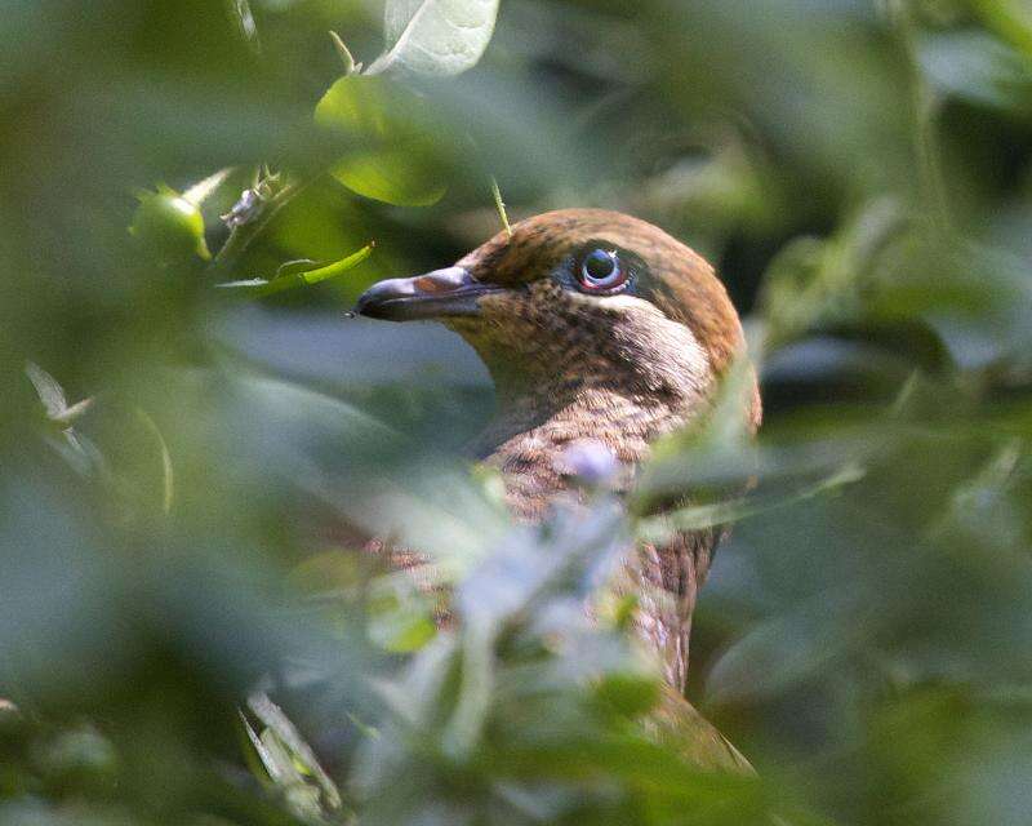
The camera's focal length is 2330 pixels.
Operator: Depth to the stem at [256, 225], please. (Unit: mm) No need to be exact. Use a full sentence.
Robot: By my estimate, the stem at [256, 225] is 314 mm from the camera.
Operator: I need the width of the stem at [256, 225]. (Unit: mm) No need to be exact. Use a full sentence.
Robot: The width across the stem at [256, 225] works out to 2 mm.
